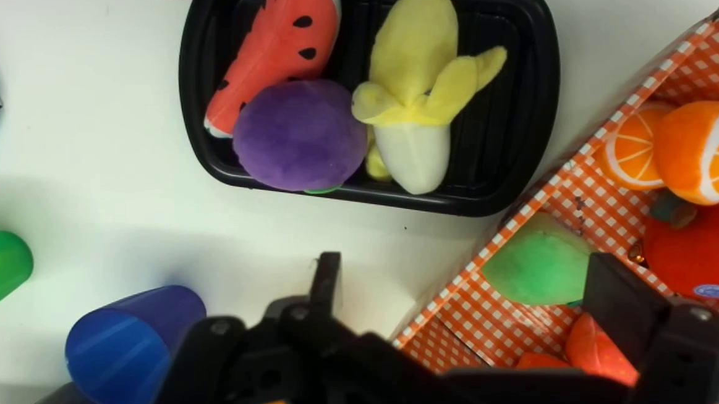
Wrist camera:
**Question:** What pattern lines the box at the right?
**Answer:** orange and white checks

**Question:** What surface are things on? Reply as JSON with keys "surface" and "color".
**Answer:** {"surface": "tabletop", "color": "white"}

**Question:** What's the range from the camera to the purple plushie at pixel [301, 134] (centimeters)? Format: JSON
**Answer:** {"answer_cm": 27}

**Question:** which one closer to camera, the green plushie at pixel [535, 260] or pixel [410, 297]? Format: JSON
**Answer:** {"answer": "green plushie at pixel [535, 260]"}

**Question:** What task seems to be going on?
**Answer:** Plush fruits seem to be getting moved between the checkered box and the black tray.

